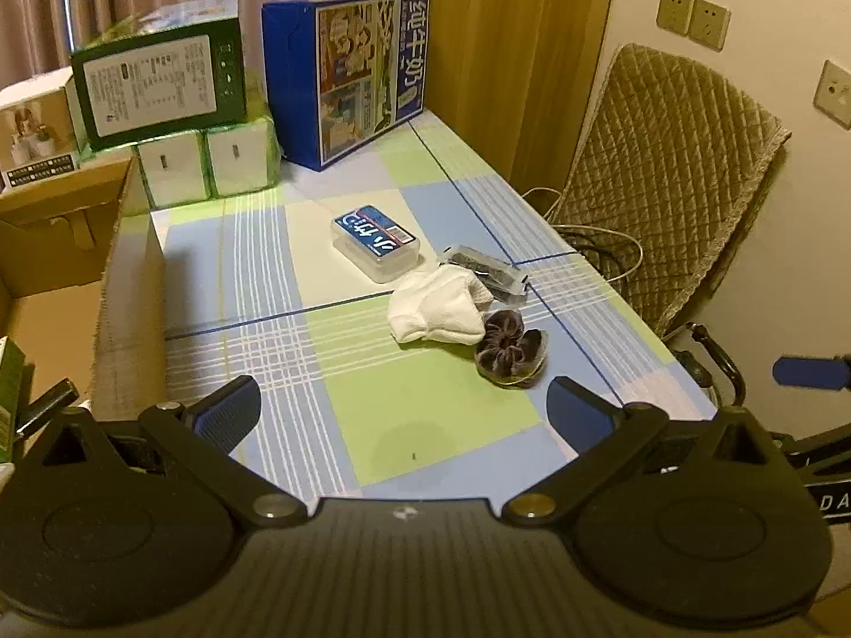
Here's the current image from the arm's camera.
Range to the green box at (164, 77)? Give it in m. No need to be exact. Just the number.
0.40

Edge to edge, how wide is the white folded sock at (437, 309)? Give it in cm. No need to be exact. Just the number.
9

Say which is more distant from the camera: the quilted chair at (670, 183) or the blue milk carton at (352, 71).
quilted chair

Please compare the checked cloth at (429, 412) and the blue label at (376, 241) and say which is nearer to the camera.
checked cloth

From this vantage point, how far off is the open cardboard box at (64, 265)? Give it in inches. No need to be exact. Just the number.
14

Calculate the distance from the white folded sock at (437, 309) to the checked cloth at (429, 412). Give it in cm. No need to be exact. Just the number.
8

